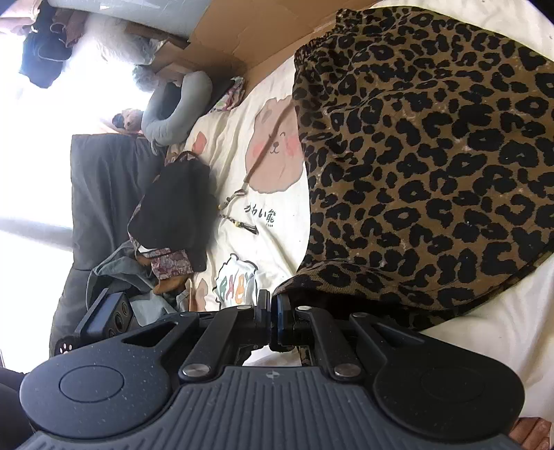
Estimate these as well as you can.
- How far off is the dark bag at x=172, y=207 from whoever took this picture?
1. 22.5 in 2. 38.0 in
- 1. 22.5 in
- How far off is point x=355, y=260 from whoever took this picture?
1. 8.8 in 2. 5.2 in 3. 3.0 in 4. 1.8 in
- 1. 8.8 in
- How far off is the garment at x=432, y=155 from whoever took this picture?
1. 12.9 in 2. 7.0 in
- 2. 7.0 in
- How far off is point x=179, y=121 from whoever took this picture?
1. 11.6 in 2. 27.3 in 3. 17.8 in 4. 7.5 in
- 2. 27.3 in
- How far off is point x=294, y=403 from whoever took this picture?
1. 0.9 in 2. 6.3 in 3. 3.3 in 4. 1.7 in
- 4. 1.7 in
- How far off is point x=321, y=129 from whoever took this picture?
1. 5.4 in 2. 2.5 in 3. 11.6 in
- 3. 11.6 in
